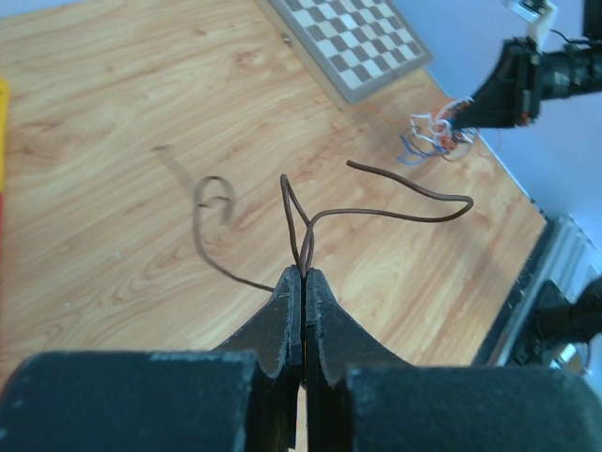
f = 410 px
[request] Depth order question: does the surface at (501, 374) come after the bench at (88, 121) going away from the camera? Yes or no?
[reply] No
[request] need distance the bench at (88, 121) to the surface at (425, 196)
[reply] 49.7 centimeters
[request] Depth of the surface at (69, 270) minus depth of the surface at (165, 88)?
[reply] -12.4 centimeters
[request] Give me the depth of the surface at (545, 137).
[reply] 81.1 centimeters
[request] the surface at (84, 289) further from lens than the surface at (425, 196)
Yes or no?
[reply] No
